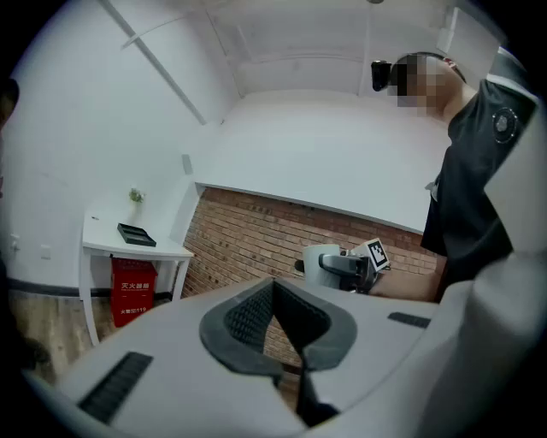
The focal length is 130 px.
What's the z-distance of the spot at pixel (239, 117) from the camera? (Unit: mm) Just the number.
1378
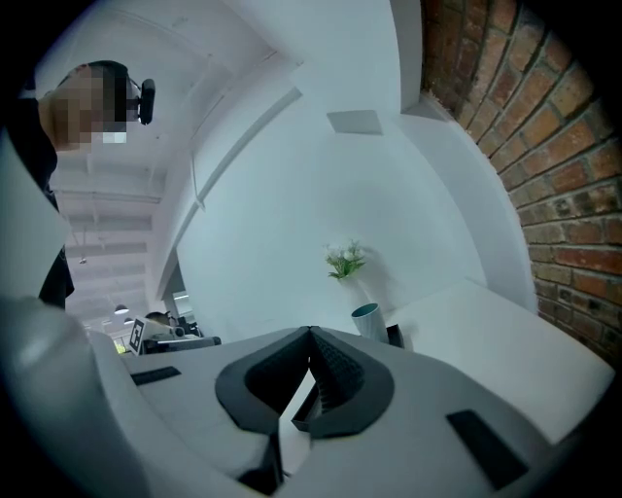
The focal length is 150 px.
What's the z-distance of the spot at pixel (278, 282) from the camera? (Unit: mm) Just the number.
798
